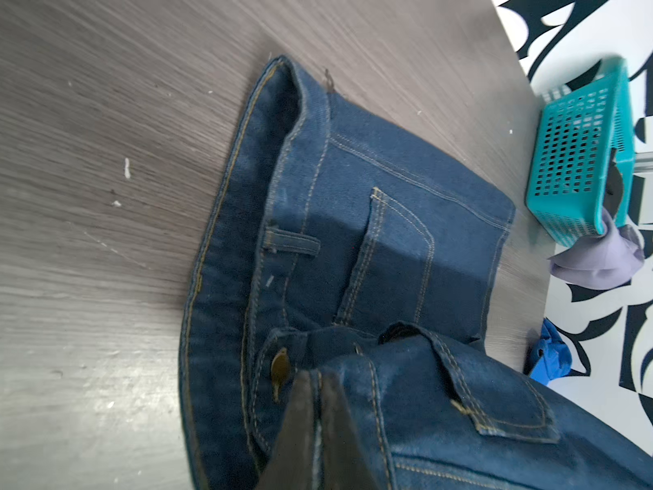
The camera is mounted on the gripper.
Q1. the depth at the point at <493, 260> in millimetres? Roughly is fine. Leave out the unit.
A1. 425

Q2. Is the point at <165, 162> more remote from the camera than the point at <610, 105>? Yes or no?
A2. no

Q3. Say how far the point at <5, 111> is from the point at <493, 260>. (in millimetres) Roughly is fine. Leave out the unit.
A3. 504

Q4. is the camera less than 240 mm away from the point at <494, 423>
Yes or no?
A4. yes

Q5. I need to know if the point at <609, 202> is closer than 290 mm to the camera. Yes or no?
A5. no

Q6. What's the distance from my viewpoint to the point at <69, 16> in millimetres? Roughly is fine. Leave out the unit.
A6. 116

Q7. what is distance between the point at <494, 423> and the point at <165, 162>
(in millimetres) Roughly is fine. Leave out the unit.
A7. 230

